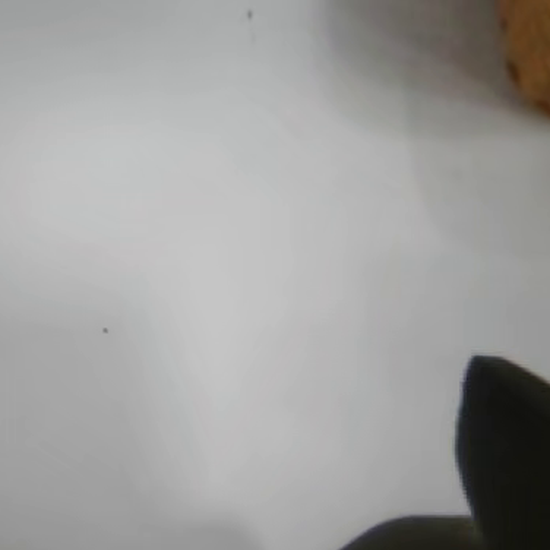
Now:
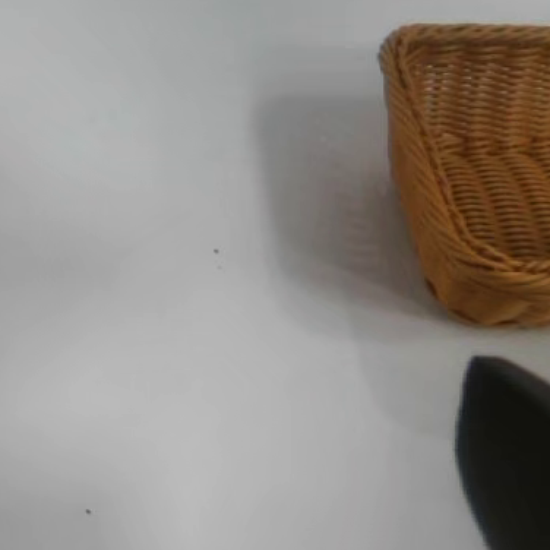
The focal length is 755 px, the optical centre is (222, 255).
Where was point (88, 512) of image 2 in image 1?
[104, 330]
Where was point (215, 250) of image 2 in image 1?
[251, 13]
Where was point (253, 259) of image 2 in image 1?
[297, 26]
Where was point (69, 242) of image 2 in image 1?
out of view
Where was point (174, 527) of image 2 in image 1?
[198, 347]
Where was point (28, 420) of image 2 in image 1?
[33, 224]
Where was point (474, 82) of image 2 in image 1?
out of view
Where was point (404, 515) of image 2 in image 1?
[450, 340]
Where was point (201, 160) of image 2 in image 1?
out of view
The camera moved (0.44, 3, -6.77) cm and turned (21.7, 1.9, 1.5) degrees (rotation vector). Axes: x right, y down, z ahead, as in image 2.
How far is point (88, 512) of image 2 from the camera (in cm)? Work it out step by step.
In image 1: (104, 330)
Lens distortion: small
With the camera's turn undone = (104, 330) rotated by (-21.7, -1.9, -1.5) degrees = (68, 652)
Shift in y = 652 - 512 = 140 px
Pixels from centre = 652 - 255 = 397 px
Depth = (focal length * move down - pixels from centre * move ahead) / shift = (755 * 3 - 397 * (-6.77)) / 140 = (2265 - (-2687.69)) / 140 = 4952.69 / 140 = 35.4 cm
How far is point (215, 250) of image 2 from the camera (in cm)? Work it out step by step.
In image 1: (251, 13)
Lens distortion: small
With the camera's turn undone = (251, 13) rotated by (-21.7, -1.9, -1.5) degrees = (223, 307)
Shift in y = 307 - 250 = 57 px
Pixels from centre = 307 - 255 = 52 px
Depth = (focal length * move down - pixels from centre * move ahead) / shift = (755 * 3 - 52 * (-6.77)) / 57 = (2265 - (-352.04)) / 57 = 2617.04 / 57 = 45.9 cm
